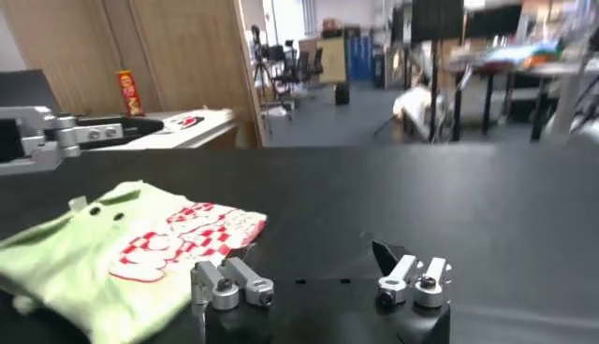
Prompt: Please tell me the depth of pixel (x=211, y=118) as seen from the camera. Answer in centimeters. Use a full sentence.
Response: Measured from the camera, pixel (x=211, y=118) is 114.3 cm away.

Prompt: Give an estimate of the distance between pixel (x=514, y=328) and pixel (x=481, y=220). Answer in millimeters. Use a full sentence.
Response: Pixel (x=514, y=328) and pixel (x=481, y=220) sit about 155 mm from each other.

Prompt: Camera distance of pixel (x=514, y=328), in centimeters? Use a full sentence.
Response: Pixel (x=514, y=328) is at a depth of 23.0 cm.

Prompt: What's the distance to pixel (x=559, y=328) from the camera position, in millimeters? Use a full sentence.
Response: From the viewpoint of this photo, pixel (x=559, y=328) is 226 mm away.

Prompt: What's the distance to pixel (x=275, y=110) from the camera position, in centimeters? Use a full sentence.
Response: Pixel (x=275, y=110) has a depth from the camera of 528.9 cm.

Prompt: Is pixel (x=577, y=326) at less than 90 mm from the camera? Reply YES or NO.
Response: NO.

